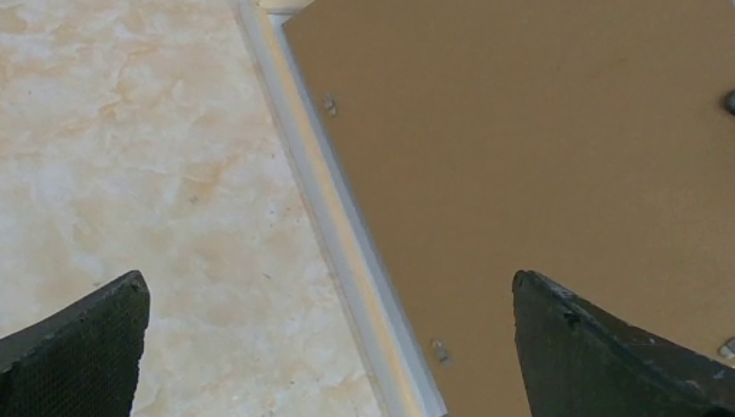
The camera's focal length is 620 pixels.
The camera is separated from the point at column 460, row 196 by 50.3 cm.
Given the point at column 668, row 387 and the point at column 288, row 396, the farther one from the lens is the point at column 288, row 396.
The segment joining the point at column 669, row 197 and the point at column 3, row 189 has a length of 46.0 cm.
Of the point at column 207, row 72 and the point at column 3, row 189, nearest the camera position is the point at column 3, row 189.
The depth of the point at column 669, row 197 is 43.6 cm.
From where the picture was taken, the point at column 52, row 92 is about 46.0 cm away.
